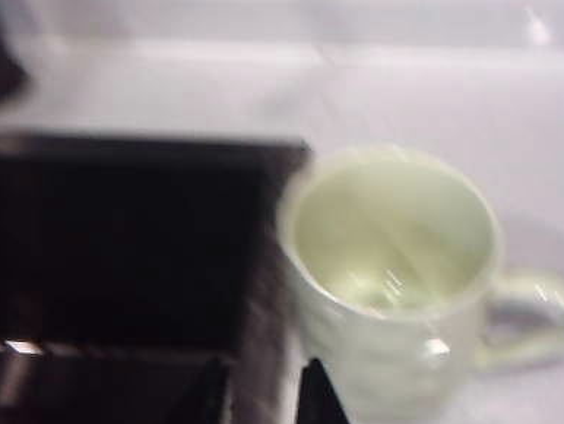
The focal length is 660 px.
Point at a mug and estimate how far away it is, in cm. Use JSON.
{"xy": [392, 243], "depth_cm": 32.8}
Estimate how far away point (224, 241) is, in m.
0.469
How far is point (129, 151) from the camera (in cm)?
43.9
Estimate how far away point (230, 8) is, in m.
0.512
